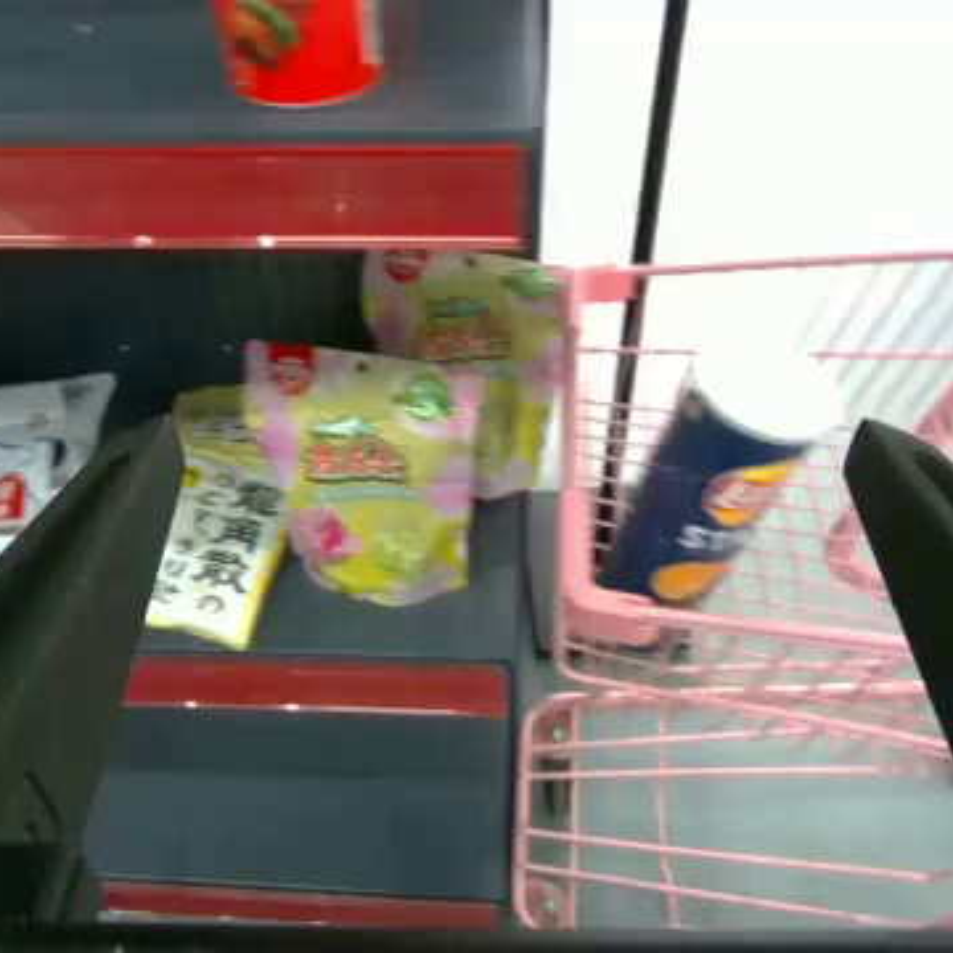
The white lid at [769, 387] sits 41 cm from the camera.
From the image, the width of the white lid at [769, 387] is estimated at 7 cm.
